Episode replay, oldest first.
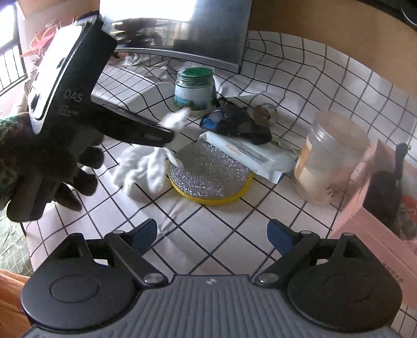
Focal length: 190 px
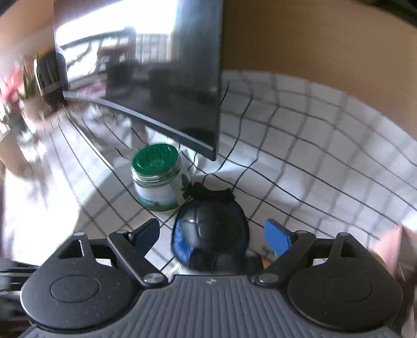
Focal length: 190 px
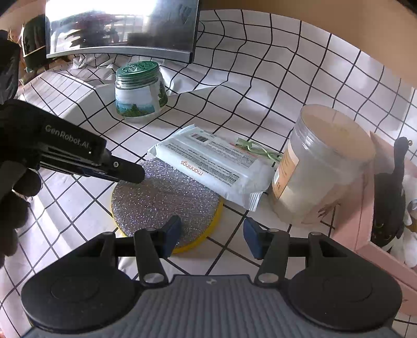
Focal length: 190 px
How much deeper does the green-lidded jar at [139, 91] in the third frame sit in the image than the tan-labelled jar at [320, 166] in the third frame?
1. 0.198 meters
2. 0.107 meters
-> 2.
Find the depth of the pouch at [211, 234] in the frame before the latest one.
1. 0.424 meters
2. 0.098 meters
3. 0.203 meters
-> 3.
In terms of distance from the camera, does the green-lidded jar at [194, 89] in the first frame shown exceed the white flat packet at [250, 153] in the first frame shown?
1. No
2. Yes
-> 2.
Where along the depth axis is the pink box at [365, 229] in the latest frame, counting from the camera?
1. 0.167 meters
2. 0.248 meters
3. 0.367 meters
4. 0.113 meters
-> 4.
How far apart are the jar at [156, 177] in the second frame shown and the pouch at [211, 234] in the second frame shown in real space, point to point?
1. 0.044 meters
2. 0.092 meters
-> 2.
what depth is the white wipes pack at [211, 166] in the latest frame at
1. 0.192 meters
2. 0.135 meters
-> 1.
